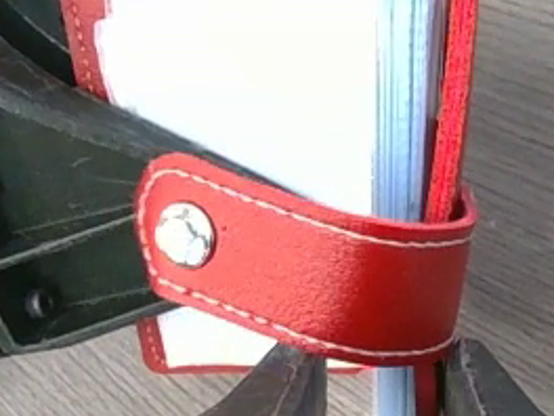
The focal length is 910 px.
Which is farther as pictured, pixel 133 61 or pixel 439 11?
pixel 133 61

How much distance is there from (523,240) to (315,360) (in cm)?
12.6

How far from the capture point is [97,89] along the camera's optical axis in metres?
0.192

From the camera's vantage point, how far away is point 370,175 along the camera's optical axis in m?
0.140

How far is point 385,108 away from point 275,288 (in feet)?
0.103

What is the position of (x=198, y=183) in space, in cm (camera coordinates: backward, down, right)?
(-13.7, -0.3, -1.1)

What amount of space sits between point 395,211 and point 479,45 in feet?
0.493

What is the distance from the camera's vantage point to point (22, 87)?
193 mm

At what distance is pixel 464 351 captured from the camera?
0.421 ft

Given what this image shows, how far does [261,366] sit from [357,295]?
0.017 metres

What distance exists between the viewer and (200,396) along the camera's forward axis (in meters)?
0.298

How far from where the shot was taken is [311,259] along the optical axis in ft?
0.421

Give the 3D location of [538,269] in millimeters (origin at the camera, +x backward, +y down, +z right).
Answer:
(-234, 16, 70)

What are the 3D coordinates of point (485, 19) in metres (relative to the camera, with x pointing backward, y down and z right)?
(-0.271, -0.057, 0.063)

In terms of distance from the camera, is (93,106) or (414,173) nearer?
(414,173)

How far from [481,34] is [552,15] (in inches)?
0.90

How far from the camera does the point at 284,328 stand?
0.439 feet

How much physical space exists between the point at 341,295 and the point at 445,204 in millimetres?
22

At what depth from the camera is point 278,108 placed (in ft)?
0.498

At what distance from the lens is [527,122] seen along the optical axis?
0.821 feet
